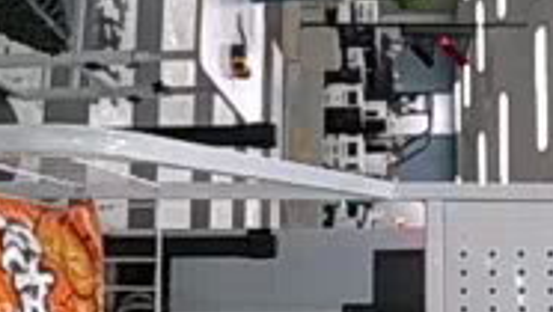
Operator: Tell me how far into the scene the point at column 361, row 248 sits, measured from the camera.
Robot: Approx. 2.267 metres.
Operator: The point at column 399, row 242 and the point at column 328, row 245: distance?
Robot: Approx. 0.256 metres.
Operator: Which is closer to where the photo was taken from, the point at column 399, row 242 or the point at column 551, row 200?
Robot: The point at column 551, row 200.
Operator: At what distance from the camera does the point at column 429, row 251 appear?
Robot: Approx. 0.556 metres.
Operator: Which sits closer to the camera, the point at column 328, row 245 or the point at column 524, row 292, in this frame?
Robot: The point at column 524, row 292.
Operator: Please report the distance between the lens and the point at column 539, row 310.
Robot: Approx. 0.532 metres.
